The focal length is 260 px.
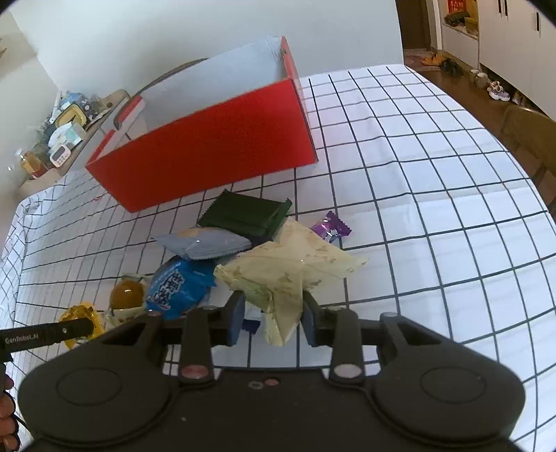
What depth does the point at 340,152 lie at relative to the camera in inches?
11.01

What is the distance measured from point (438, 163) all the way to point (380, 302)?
0.168 m

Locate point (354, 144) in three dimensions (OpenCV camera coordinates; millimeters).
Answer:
(96, -110, 281)

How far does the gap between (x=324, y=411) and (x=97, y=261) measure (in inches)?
15.15

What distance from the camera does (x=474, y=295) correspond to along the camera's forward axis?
151 millimetres

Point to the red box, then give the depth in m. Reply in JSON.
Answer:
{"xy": [209, 156], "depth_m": 0.267}

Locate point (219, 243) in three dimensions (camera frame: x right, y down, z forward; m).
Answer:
(-0.045, 0.006, 0.212)

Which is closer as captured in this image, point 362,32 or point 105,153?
point 105,153

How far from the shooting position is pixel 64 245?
39.1 centimetres

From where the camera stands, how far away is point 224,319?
0.315 feet

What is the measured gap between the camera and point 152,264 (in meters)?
0.276

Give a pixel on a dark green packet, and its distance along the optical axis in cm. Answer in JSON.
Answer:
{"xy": [247, 216], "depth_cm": 25.2}

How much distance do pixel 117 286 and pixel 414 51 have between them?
10.293ft

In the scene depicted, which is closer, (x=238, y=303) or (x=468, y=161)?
(x=238, y=303)

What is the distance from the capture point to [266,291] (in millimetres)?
139

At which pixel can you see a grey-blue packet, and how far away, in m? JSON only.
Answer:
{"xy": [205, 243], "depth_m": 0.206}

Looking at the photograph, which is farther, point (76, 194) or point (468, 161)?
point (76, 194)

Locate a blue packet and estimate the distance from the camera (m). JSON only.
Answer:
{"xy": [177, 283], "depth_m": 0.195}

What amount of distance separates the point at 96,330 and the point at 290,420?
0.857 ft

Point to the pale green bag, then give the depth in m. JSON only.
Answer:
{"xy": [288, 275], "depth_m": 0.136}

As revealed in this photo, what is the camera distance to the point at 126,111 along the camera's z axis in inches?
13.60

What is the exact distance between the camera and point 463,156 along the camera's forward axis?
22.2cm
